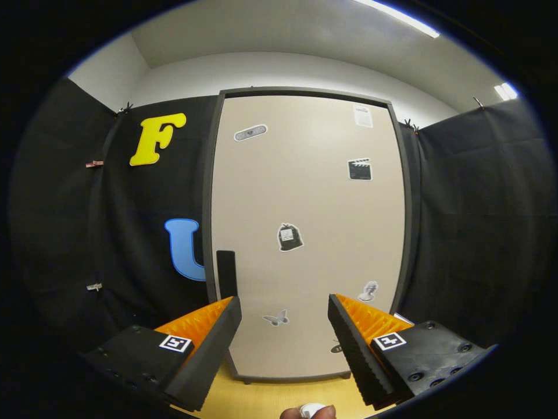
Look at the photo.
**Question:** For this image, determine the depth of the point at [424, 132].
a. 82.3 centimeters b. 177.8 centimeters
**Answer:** a

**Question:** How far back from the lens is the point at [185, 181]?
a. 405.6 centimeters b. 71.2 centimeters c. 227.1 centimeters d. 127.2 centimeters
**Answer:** b

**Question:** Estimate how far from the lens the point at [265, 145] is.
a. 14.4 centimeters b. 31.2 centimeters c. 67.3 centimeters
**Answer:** b

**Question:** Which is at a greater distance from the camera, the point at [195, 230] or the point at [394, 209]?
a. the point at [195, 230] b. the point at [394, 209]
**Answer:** a

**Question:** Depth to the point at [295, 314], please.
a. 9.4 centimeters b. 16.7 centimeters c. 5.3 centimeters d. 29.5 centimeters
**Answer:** d

